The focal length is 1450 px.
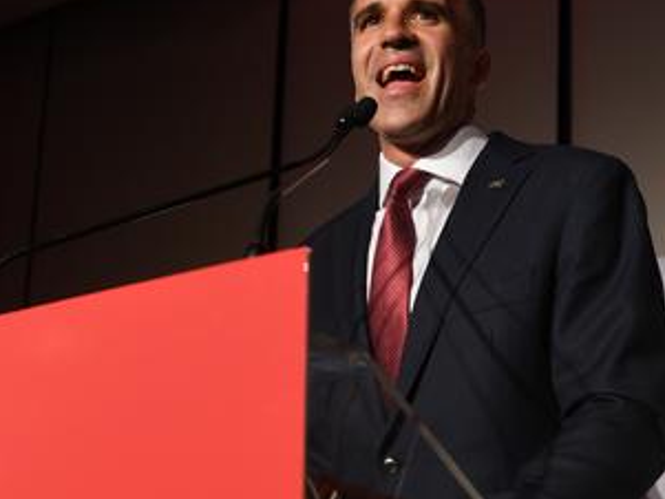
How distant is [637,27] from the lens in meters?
3.56

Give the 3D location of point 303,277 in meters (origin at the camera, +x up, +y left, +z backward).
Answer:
(-0.02, 0.02, -1.10)

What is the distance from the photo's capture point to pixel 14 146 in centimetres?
510

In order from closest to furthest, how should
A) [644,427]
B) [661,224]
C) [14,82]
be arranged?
[644,427] → [661,224] → [14,82]

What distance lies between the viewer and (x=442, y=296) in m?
1.81

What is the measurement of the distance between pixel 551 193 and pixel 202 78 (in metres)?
2.83

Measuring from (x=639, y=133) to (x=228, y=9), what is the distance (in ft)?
5.36

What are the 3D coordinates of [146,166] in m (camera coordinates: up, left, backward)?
(0.26, 0.58, -4.63)

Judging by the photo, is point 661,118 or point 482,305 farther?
point 661,118

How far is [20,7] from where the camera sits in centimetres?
520

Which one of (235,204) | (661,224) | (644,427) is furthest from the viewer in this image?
(235,204)

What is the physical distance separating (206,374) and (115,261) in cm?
344

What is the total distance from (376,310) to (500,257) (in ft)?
0.57

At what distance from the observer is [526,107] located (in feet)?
12.1

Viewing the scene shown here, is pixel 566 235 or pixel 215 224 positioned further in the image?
pixel 215 224

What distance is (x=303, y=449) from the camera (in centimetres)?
107

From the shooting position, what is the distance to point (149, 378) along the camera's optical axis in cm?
124

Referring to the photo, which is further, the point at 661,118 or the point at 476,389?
the point at 661,118

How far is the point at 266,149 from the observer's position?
428cm

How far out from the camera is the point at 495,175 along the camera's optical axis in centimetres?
194

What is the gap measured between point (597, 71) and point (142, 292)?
253 cm

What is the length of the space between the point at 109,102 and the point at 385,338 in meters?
3.18

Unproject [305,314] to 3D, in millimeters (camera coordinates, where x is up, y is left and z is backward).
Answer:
(-49, 20, -1101)
